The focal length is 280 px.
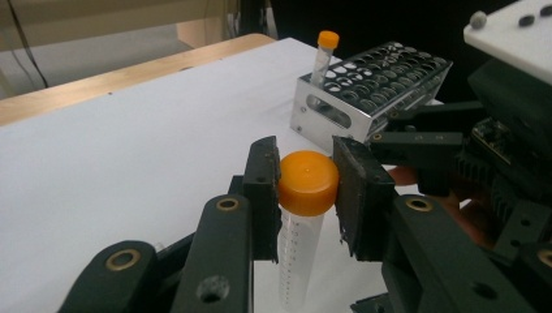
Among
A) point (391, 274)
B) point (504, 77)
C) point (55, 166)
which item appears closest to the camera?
point (391, 274)

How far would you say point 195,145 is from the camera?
33.9cm

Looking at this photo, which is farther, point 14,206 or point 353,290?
point 14,206

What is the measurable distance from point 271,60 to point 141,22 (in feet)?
4.15

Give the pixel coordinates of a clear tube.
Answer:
[301,248]

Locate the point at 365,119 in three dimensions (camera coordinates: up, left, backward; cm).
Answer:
(3.9, -9.3, -29.4)

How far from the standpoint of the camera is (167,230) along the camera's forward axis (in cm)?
25.2

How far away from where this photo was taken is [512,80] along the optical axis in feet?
0.39

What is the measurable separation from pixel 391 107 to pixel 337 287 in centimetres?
20.2

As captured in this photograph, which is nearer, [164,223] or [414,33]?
[164,223]

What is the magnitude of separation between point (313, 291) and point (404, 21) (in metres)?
1.05

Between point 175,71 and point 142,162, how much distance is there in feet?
0.84

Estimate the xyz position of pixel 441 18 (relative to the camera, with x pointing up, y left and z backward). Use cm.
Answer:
(43.9, -53.0, -89.4)

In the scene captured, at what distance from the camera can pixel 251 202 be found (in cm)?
7.9

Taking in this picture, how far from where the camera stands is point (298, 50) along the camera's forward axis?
58.6 cm

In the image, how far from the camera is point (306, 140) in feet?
1.21

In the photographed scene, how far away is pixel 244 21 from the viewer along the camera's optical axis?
1.49 m

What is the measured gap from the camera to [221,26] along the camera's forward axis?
5.843 feet
